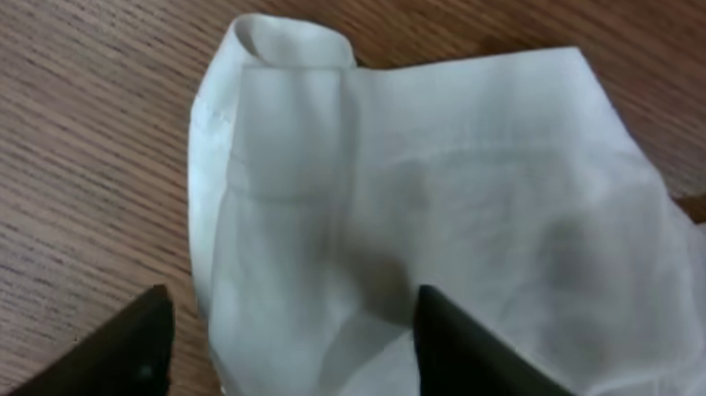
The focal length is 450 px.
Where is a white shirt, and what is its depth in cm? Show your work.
Position in the image: (407, 177)
Endpoints: (188, 204), (675, 204)
Apparent size = 675 - 188 = 487 px
Physical size ≈ 12.3 cm
Distance = focal length × physical size / apparent size = 450 × 12.3 / 487 = 11.4 cm
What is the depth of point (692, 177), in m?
0.119
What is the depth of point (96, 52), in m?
0.103
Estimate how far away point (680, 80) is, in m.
0.113
